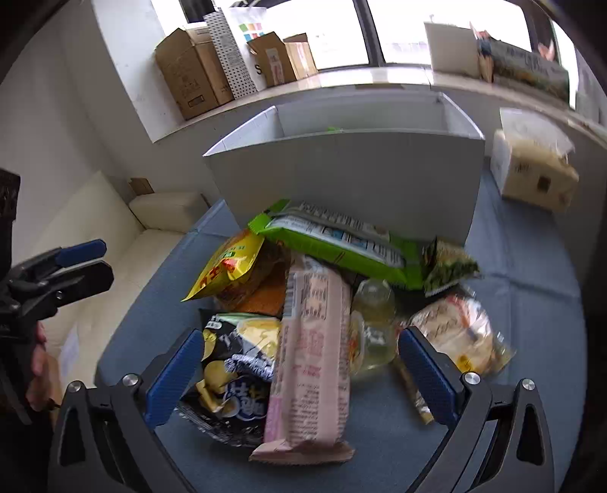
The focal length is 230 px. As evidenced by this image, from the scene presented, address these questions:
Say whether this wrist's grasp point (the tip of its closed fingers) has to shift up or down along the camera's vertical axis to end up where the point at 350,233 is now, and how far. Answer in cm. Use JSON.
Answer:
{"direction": "up", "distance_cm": 6.2}

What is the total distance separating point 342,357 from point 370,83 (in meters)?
0.431

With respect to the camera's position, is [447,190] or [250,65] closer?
[447,190]

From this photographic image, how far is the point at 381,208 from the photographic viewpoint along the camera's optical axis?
210 mm

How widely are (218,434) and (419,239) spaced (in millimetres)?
256

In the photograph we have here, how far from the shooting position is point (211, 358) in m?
0.144

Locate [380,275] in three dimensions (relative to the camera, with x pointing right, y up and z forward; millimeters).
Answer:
(64, -11, 176)

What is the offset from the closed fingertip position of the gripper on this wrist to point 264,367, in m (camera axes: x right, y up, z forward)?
(-0.024, -0.033, 0.012)

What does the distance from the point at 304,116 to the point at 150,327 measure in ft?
1.304

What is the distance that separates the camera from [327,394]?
0.121 m

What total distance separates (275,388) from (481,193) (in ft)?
1.109

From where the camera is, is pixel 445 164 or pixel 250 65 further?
pixel 250 65

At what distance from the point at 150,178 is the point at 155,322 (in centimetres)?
95.0

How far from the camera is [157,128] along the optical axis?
0.673 m

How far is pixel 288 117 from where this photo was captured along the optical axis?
35.2 cm

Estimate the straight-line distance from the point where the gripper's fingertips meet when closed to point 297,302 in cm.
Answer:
3.8

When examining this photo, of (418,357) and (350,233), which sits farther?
(350,233)

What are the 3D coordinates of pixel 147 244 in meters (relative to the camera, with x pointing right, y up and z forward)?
(-0.725, 0.087, 0.943)

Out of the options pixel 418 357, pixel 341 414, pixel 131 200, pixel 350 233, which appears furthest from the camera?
pixel 131 200

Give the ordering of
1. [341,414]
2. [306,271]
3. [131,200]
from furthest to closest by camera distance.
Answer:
[131,200]
[306,271]
[341,414]

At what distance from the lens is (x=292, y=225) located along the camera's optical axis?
19.0 centimetres

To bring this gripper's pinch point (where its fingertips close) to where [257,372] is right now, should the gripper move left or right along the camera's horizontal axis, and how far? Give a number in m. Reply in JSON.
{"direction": "left", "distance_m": 0.029}

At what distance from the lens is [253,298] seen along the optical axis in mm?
212

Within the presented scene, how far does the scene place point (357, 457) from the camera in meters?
0.116

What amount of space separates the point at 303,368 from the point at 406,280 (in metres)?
0.106

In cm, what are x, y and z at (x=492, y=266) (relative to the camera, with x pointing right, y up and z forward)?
(19.4, -0.3, 17.5)

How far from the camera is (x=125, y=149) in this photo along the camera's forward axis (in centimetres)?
78.4
